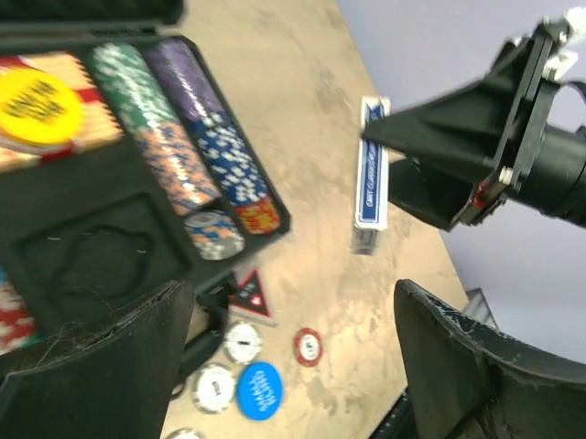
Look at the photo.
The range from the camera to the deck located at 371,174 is 23.5 cm.
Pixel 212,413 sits 32.7 cm from the camera.
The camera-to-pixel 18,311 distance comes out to 21.6 cm.
